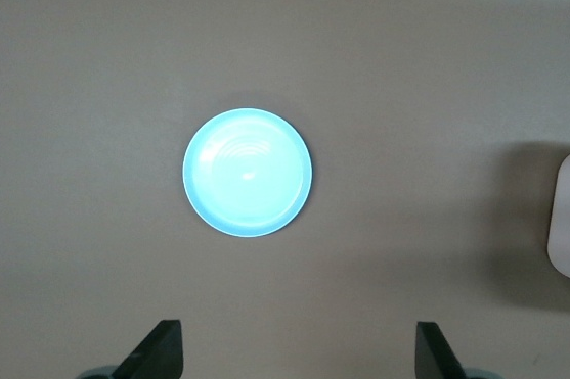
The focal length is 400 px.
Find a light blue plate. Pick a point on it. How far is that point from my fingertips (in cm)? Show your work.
Where the fingertips would meet: at (298, 344), depth ≈ 16.4 cm
Light blue plate: at (246, 158), depth ≈ 57.9 cm
Ahead = object depth - fingertip depth = 57.9 - 16.4 = 41.5 cm
Right of the fingertips ≈ -10.3 cm
Down from the fingertips ≈ -11.4 cm
Total distance = √(ahead² + right² + down²) = √(41.5² + (-10.3)² + (-11.4)²) = 44.3 cm
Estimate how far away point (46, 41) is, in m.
0.571
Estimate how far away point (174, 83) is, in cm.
57.9
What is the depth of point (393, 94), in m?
0.589
